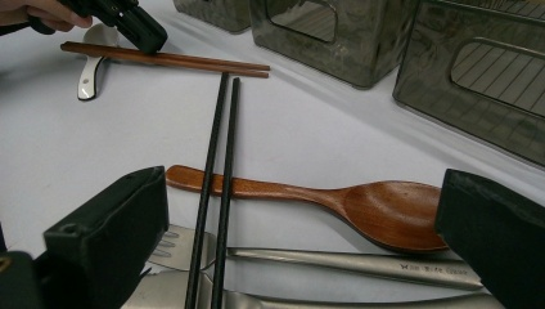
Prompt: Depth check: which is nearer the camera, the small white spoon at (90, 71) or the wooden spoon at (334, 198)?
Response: The wooden spoon, it seems.

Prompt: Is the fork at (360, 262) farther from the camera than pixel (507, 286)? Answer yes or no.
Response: yes

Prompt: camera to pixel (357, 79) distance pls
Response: I'd say 0.230 m.

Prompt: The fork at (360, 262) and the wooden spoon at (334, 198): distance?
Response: 0.035 m or so.

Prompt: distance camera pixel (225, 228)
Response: Roughly 0.154 m.

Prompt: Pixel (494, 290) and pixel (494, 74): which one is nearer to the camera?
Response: Pixel (494, 290) is nearer.

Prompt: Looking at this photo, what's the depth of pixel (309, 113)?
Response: Roughly 0.222 m from the viewpoint.

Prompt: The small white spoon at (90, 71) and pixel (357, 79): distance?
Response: Straight line: 0.269 m.

